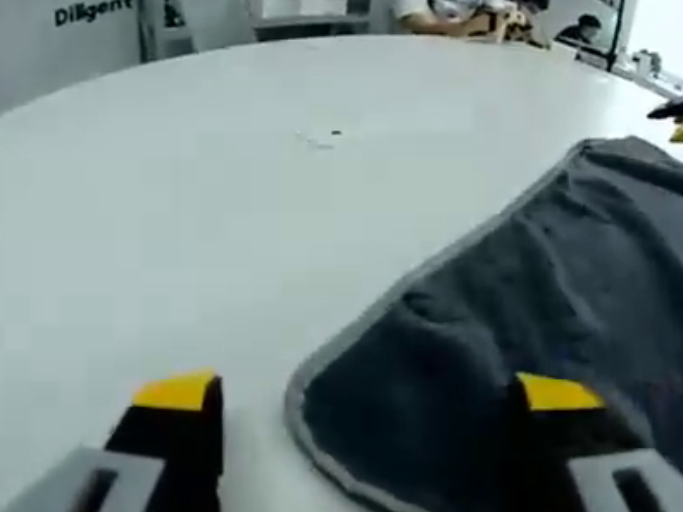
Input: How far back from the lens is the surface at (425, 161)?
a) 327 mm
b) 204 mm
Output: a
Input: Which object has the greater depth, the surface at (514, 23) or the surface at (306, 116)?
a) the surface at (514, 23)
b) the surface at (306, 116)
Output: a
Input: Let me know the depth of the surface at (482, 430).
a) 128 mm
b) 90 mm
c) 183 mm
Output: a
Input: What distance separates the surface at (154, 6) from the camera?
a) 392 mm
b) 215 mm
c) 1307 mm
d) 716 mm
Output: c
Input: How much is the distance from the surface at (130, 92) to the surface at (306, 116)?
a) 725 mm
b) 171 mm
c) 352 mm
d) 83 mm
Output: c
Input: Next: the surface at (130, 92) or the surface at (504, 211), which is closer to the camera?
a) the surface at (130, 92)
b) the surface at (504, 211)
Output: b
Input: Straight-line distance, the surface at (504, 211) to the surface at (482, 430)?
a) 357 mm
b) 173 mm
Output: b
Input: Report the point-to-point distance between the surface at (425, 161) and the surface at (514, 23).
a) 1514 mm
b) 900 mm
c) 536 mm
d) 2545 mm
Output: a
